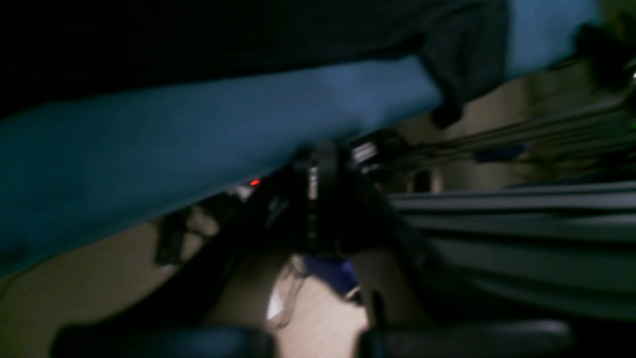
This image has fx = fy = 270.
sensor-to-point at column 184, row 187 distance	179 millimetres
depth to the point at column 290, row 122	220 millimetres
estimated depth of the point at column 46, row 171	145 millimetres
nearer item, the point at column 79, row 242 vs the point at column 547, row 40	the point at column 79, row 242
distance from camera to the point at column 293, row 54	226 millimetres
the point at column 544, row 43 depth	454 millimetres
